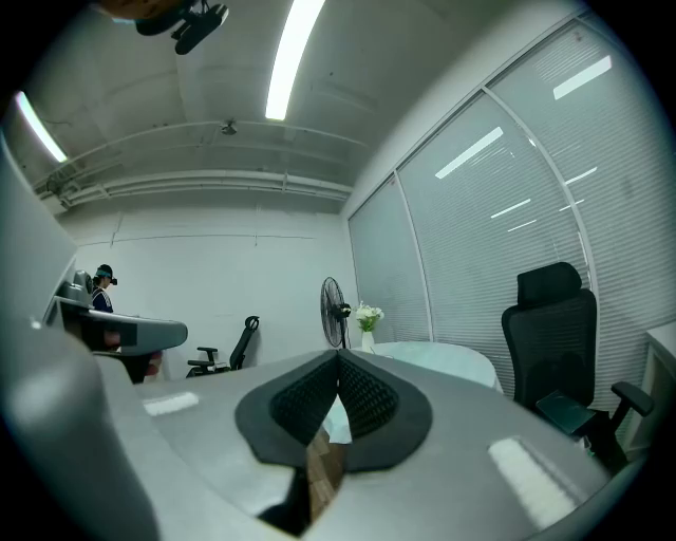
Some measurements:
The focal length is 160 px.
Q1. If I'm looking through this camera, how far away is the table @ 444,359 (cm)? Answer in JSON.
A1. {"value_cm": 74.4}

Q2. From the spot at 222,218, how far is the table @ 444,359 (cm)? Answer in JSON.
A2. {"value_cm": 291.8}

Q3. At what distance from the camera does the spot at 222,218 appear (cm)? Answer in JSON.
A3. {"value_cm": 199.3}

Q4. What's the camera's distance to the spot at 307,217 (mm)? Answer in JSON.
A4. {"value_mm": 2531}

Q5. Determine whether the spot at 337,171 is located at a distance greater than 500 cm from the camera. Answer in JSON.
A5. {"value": false}

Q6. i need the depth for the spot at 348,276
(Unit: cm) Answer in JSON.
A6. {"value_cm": 241.4}

